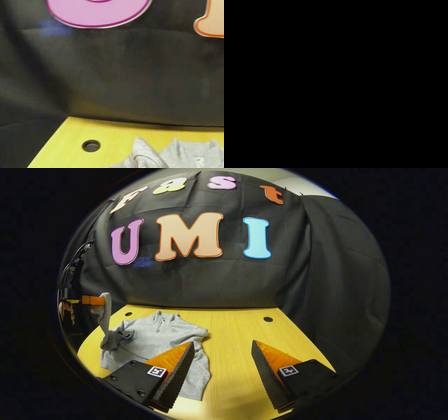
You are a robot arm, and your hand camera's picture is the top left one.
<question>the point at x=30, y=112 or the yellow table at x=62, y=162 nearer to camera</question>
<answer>The yellow table at x=62, y=162</answer>
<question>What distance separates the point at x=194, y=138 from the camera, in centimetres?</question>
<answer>About 45.3 cm</answer>
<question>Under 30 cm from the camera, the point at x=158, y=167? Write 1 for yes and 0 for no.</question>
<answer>1</answer>
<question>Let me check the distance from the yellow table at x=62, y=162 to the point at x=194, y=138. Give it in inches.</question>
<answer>About 14.7 in</answer>
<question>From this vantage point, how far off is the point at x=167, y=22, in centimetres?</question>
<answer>About 37.9 cm</answer>
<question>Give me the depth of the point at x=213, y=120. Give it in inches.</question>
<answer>About 18.4 in</answer>
